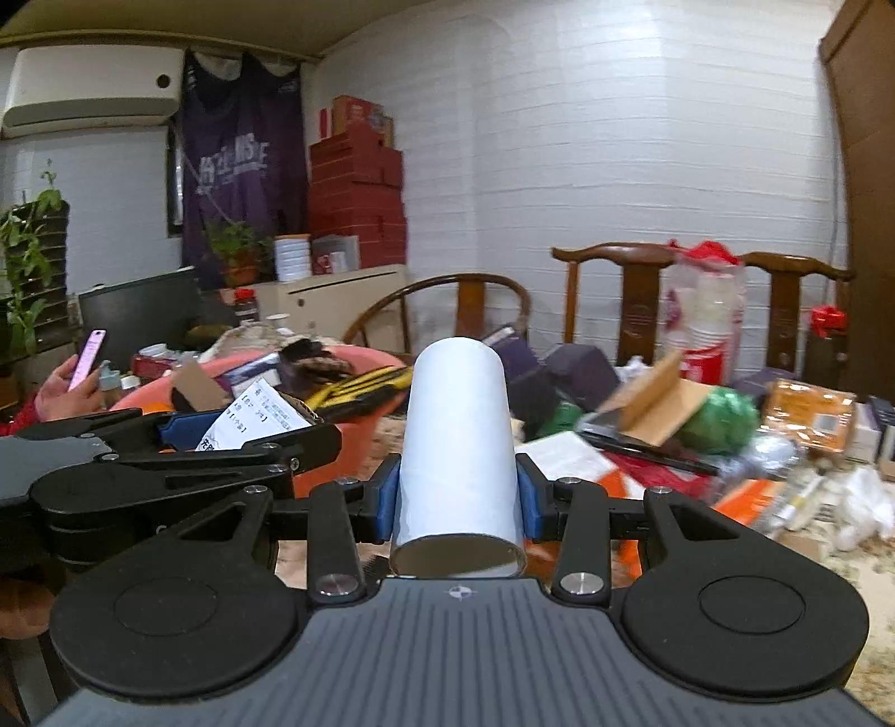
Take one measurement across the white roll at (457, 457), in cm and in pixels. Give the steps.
True span ≈ 3.3 cm
Opposite edges: (401, 457), (514, 457)
Span in the image = 514 − 401 = 113 px
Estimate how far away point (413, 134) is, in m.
1.62
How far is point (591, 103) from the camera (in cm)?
118.4
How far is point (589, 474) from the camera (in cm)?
31.3
